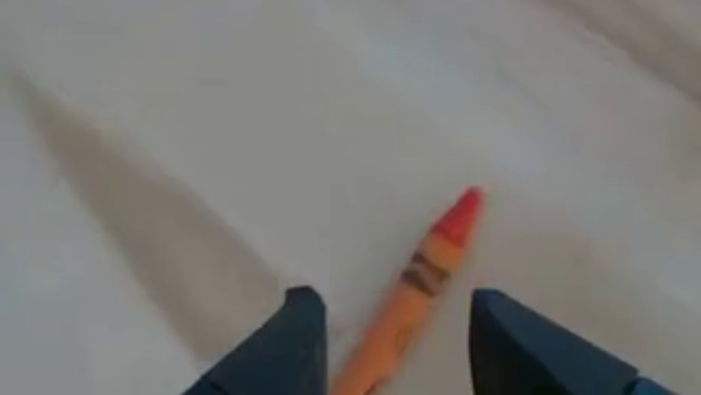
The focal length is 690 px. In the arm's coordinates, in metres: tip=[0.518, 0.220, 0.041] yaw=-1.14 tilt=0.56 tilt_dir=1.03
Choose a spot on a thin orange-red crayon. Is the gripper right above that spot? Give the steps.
Thin orange-red crayon: pixel (440, 254)
Spot straight below the gripper: (453, 304)
Error right in the picture ≈ -0.002 m
Error up in the picture ≈ 0.010 m
Picture right, in the arm's axes = (cos(yaw), sin(yaw)) = (cos(-1.14), sin(-1.14)) = (0.418, -0.909)
Picture up, in the arm's axes = (-sin(yaw), cos(yaw)) = (0.909, 0.418)
Move = error right · picture right + error up · picture up = -0.002 · (0.418, -0.909) + 0.010 · (0.909, 0.418) = (0.008, 0.006) m
Goal = tip + move = (0.518, 0.220) + (0.008, 0.006) = (0.526, 0.226) m
Length of the move = √(0.008² + 0.006²) = 0.010 m
Lined up (within 0.02 m)? 0.010 < 0.02, so yes
